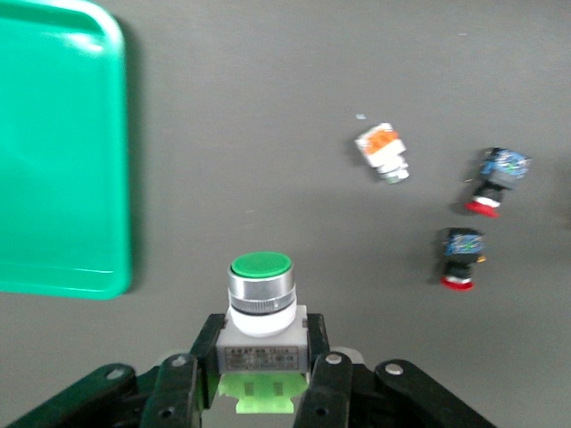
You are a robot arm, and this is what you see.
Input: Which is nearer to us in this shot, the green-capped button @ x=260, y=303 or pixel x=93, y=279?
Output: The green-capped button @ x=260, y=303
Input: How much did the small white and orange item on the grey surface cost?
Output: I can't tell its price from the photo.
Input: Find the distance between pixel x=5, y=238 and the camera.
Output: 42.8 cm
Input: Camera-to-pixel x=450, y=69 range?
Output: 37.8 cm
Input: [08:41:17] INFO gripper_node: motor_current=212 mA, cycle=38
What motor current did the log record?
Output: 212 mA
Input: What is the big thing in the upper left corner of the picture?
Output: It is a shiny green plastic tray.
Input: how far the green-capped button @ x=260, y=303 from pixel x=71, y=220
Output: 38.4 cm
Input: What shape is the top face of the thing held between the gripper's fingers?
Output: Round, like a disc
